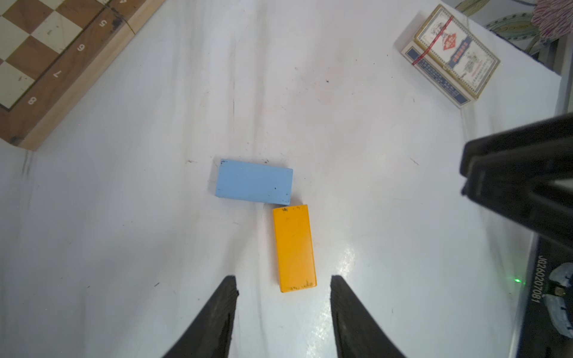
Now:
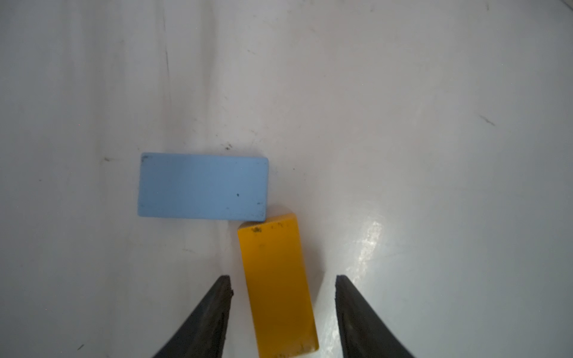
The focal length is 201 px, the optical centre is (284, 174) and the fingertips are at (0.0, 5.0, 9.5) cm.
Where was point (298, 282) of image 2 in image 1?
[307, 244]
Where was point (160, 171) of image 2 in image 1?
[231, 170]
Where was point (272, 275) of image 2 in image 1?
[292, 237]
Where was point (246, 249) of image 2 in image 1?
[277, 220]
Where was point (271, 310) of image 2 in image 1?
[290, 258]
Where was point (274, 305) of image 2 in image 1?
[292, 255]
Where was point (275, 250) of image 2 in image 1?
[295, 222]
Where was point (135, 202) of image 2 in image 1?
[205, 189]
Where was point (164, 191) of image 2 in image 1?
[233, 182]
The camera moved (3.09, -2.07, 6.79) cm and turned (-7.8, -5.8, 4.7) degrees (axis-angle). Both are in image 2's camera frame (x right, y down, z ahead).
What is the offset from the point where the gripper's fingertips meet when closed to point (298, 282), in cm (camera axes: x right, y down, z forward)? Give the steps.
Match in image 1: (307, 244)
Lens distortion: small
Without the rotation = (307, 244) rotated by (7.8, 5.8, -4.7) degrees = (331, 213)
Shift in y = 213 - 282 = -69 px
Pixels from centre = 213 - 174 = 39 px
Depth = (focal length * move down - pixels from centre * move ahead) / shift = (201 * (-2.07) - 39 * 6.79) / (-69) = (-416.07 - 264.81) / (-69) = -680.88 / (-69) = 9.9 cm
Right of the camera ≈ 0.7 cm
Down from the camera ≈ 5.0 cm
From the fingertips = (right, down, depth) - fingertips = (0.7, 5.0, 9.9) - (0.0, 5.0, 9.5) = (0.7, 0.0, 0.4) cm
Between the fingers? yes
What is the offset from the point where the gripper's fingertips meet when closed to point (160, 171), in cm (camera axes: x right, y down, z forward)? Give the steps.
Match in image 1: (231, 170)
Lens distortion: small
Without the rotation = (231, 170) rotated by (7.8, 5.8, -4.7) degrees = (251, 146)
Shift in x = 251 - 160 = 91 px
Pixels from centre = 251 - 284 = -33 px
Depth = (focal length * move right - pixels from centre * move ahead) / shift = (201 * 3.09 - (-33) * 6.79) / 91 = (621.09 - (-224.07)) / 91 = 845.16 / 91 = 9.3 cm
Right of the camera = (x - centre x) * depth / focal length = (160 - 284) * 9.3 / 201 = -5.7 cm
Down from the camera = (y - centre y) * depth / focal length = (171 - 174) * 9.3 / 201 = -0.1 cm
From the fingertips = (right, down, depth) - fingertips = (-5.7, -0.1, 9.3) - (0.0, 5.0, 9.5) = (-5.7, -5.1, -0.2) cm
Between the fingers? no
